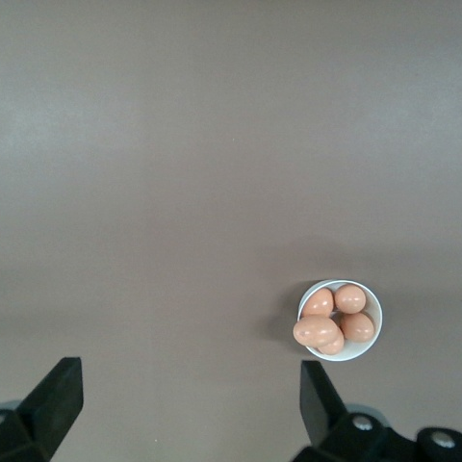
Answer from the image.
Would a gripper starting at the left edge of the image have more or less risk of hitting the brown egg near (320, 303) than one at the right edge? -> less
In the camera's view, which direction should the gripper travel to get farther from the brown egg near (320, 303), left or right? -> left
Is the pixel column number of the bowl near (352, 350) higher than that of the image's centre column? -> yes
